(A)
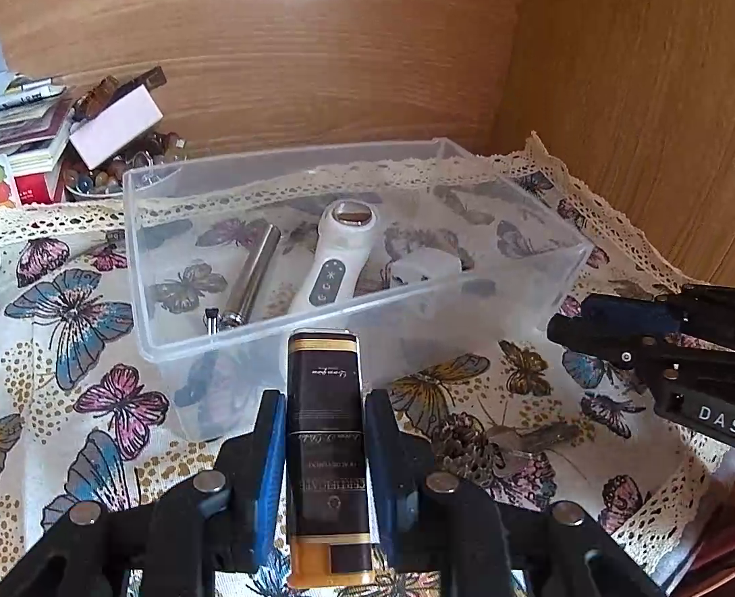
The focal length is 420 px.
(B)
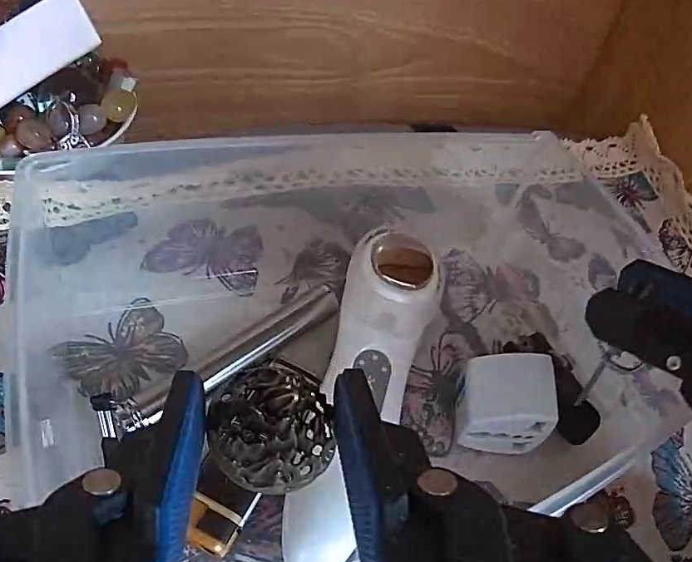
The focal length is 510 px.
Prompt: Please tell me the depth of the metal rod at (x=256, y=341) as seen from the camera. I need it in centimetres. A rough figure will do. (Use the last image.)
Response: 20cm.

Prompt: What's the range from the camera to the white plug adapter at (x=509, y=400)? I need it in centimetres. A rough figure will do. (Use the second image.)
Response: 18cm.

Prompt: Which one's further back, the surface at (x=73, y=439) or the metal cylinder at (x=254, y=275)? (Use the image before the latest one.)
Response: The metal cylinder at (x=254, y=275).

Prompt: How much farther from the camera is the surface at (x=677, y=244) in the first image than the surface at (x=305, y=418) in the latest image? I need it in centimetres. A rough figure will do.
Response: 22cm.

